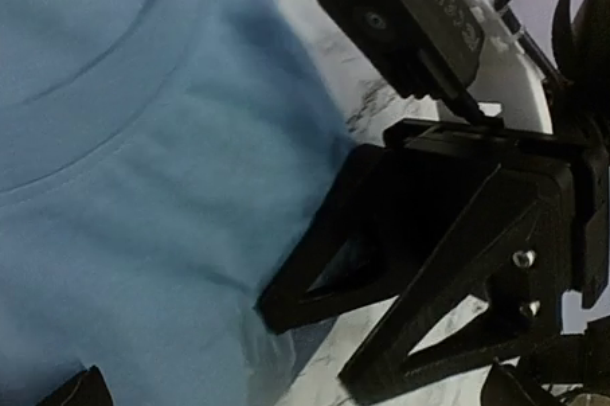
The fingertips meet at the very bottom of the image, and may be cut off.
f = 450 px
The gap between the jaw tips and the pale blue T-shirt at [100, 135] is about three inches.
